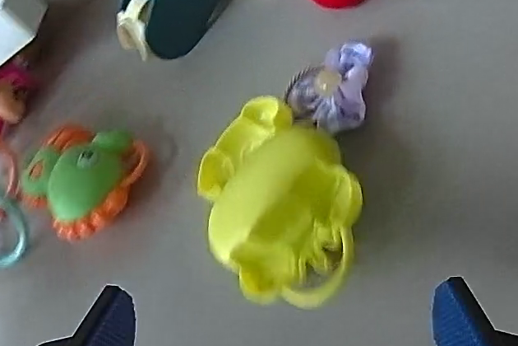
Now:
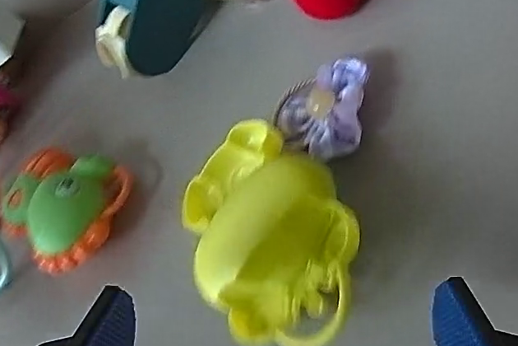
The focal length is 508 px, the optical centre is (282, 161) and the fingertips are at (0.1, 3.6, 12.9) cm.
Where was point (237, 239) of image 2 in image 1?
[248, 203]
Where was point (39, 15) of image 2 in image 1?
[61, 1]
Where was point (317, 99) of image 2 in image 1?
[325, 79]
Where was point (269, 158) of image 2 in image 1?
[279, 130]
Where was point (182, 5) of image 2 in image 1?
out of view
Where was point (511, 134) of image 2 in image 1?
[506, 115]
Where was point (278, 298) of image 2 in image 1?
[285, 258]
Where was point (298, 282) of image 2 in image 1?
[305, 242]
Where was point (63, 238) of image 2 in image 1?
[82, 206]
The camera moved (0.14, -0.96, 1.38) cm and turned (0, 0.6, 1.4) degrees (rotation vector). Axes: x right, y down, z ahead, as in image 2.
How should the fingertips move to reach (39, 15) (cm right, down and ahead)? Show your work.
Same point in image 1: (61, 1)
Lens distortion: too large to triangulate
Depth ≈ 29.3 cm
Right of the camera ≈ -15.8 cm
Down from the camera ≈ -9.5 cm
Offset = (right, down, depth) − fingertips = (-15.8, -9.5, 29.3) − (0.1, 3.6, 12.9) = (-15.9, -13.1, 16.4) cm
Would the fingertips close on that exact spot? no
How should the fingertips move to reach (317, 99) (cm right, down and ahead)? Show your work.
Same point in image 1: (325, 79)
Lens distortion: small
Corrected for the turn = (325, 79) rotated by (0, -0.6, -1.4) degrees = (318, 78)
Shift in y = 78 − 99 = -21 px
Pixels from centre = 78 − 161 = -83 px
Depth = (focal length × move down − pixels from centre × move ahead) ÷ shift = (508 × (-0.96) − (-83) × 1.38) ÷ (-21) = (-487.68 − (-114.54)) ÷ (-21) = -373.14 ÷ (-21) = 17.8 cm
Right of the camera = (x − centre x) × depth ÷ focal length = (317 − 282) × 17.8 ÷ 508 = 1.2 cm
Down from the camera = (y − centre y) × depth ÷ focal length = (99 − 161) × 17.8 ÷ 508 = -2.2 cm
Offset = (right, down, depth) − fingertips = (1.2, -2.2, 17.8) − (0.1, 3.6, 12.9) = (1.1, -5.8, 4.9) cm
Would the fingertips close on that exact spot? no
